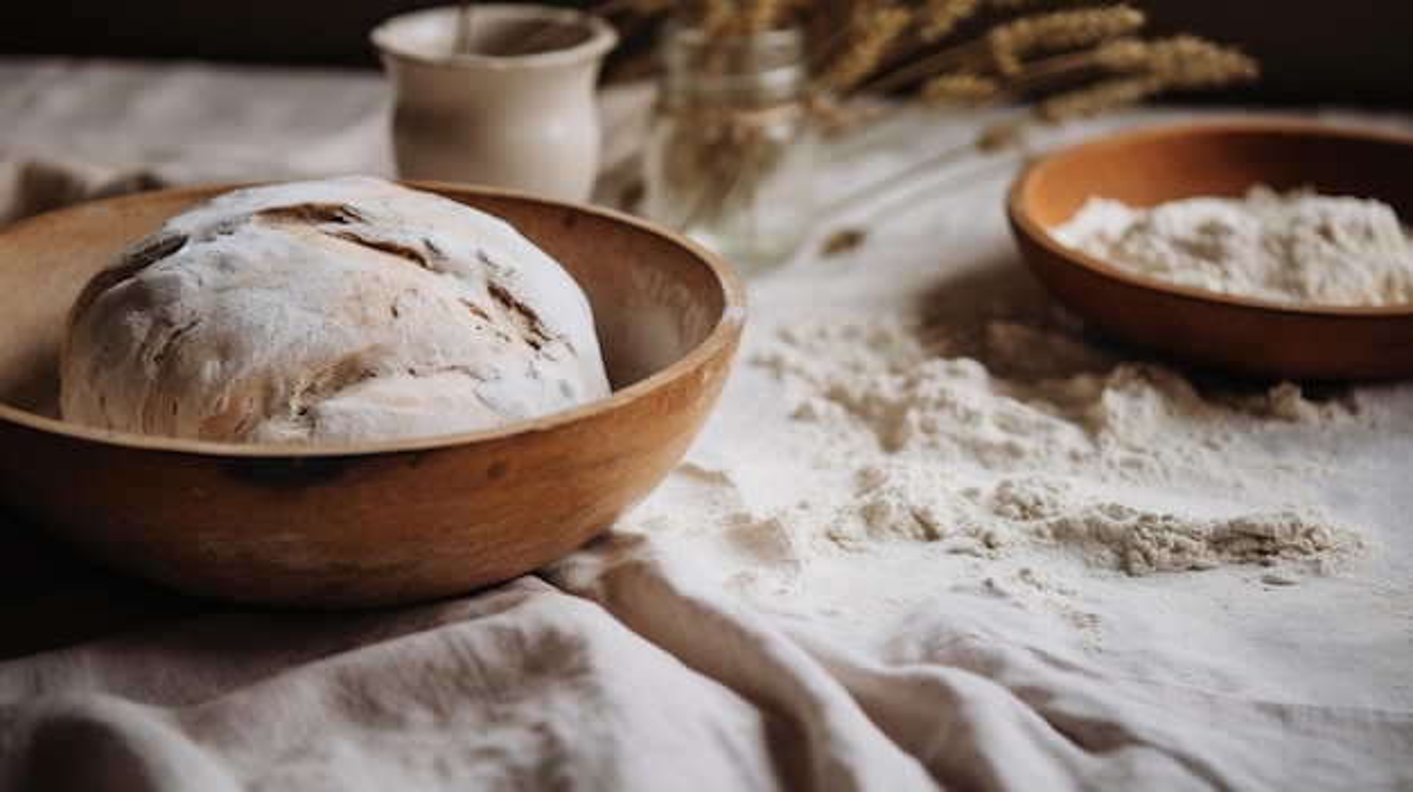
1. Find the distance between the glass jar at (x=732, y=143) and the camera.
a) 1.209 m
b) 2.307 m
a
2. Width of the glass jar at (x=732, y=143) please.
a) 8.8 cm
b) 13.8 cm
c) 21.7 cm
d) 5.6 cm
a
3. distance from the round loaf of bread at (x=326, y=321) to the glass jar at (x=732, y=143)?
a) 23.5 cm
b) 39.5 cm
b
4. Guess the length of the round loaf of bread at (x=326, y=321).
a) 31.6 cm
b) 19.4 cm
b
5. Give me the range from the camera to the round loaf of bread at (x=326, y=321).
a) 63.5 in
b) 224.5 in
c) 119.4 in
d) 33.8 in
d
